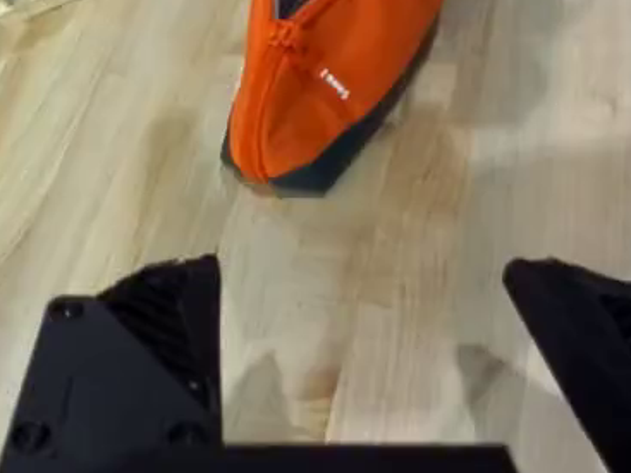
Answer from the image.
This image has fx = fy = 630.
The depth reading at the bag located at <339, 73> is 355 millimetres.
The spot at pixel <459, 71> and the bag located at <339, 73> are 107 millimetres apart.
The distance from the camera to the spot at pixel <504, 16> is 439 millimetres.
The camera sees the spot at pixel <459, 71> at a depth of 425 millimetres.
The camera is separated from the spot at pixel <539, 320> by 194 millimetres.
